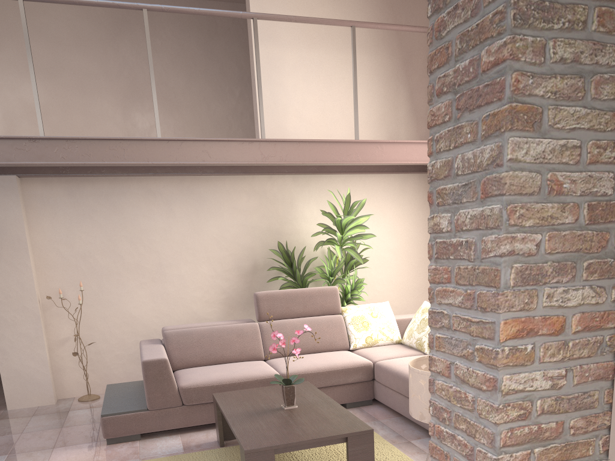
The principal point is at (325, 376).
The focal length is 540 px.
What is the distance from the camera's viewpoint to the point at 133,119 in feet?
21.6

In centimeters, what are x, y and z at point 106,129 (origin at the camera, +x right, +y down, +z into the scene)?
(-263, -295, 650)

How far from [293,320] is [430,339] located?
3084 mm

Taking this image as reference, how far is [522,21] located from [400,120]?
16.3ft

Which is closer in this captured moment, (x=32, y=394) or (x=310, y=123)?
(x=32, y=394)

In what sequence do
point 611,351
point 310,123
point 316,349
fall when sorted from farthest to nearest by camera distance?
point 310,123, point 316,349, point 611,351

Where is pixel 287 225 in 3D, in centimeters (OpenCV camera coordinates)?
(-39, -156, 563)

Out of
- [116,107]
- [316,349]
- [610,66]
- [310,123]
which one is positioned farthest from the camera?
[116,107]

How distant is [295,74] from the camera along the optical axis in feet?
17.9

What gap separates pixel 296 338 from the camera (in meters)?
3.25

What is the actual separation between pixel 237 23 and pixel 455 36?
639 centimetres

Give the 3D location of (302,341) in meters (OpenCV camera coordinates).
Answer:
(-0.20, -0.30, 4.78)

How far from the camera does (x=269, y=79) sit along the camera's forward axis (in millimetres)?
5375

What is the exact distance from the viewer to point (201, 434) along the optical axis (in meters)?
4.04

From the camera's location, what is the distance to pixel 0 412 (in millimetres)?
4895

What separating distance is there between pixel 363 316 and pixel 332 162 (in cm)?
141

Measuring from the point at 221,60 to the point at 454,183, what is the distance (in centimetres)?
636

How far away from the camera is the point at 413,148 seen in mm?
5159

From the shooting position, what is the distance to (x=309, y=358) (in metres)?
4.57

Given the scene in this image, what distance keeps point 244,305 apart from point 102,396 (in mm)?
1655

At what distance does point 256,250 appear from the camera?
5.58 metres

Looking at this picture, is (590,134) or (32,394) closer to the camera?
(590,134)
